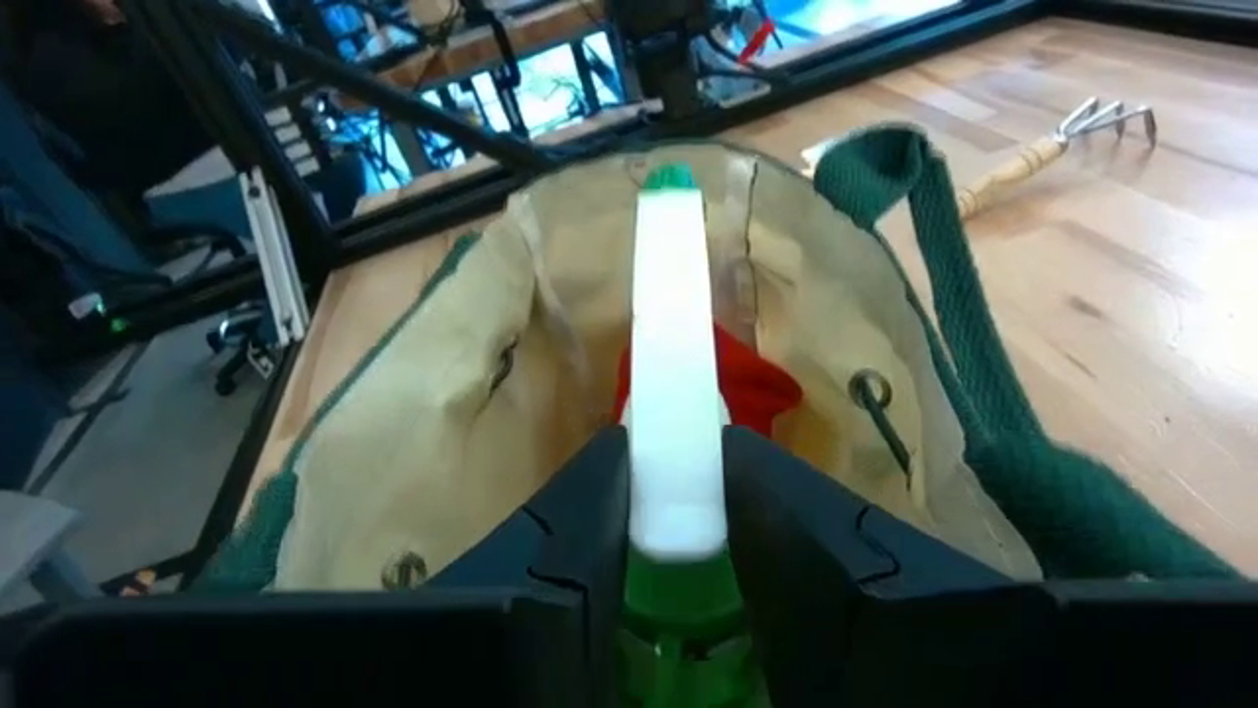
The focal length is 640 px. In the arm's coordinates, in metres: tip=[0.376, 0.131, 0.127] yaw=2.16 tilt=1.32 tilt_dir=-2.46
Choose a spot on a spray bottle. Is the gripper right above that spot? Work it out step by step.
Spray bottle: at (669, 343)
Going straight down, the gripper lands at: (687, 455)
Gap right in the image ≈ 0.001 m
Gap up in the image ≈ 0.016 m
Image right, in the arm's axes = (cos(yaw), sin(yaw)) = (cos(2.16), sin(2.16)) = (-0.556, 0.831)
Image up, in the arm's axes = (-sin(yaw), cos(yaw)) = (-0.831, -0.556)
Move = gap right × image right + gap up × image up = 0.001 × (-0.556, 0.831) + 0.016 × (-0.831, -0.556) = (-0.014, -0.008) m
Target = tip + move = (0.376, 0.131) + (-0.014, -0.008) = (0.362, 0.123) m
Distance to move = √((-0.014)² + (-0.008)²) = 0.016 m
Lined up (within 0.02 m)? 0.016 < 0.02, so yes
